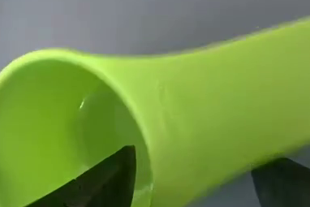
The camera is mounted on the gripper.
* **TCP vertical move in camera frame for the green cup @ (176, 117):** Up
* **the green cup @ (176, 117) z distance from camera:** 6.9 cm
